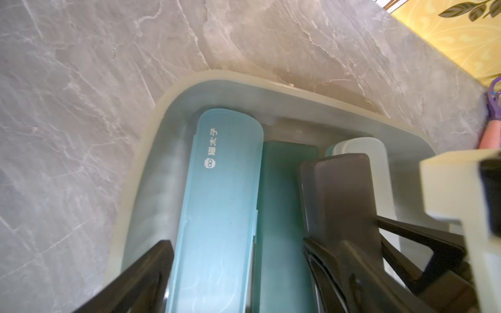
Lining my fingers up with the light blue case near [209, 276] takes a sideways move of 40 millimeters to the left.
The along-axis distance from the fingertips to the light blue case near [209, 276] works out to 37 millimeters.
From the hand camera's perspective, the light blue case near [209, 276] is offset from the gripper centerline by 87 millimeters down.
